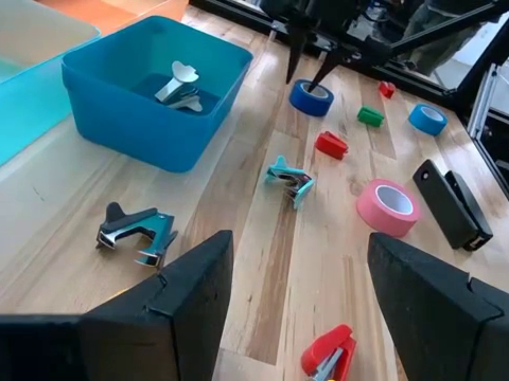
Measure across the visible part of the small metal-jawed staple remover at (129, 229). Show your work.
Actual size ≈ 4.4 cm
Endpoints: (105, 220), (169, 244)
Size in the image = √((169 - 105)² + (244 - 220)²) = 68 px
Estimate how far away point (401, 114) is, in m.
0.61
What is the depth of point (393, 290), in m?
0.09
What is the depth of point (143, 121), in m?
0.28
